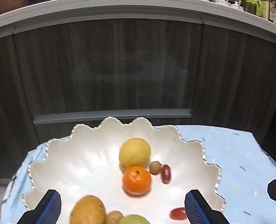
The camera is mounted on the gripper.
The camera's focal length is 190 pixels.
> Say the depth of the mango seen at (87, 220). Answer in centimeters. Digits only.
20.1
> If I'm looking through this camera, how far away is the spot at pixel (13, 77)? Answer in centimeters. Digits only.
53.2
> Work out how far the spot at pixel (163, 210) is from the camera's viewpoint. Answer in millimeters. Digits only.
258
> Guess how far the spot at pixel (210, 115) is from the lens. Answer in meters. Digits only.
0.698
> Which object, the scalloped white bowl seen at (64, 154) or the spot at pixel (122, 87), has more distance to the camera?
spot at pixel (122, 87)
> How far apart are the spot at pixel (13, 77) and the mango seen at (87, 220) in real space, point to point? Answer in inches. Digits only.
21.8
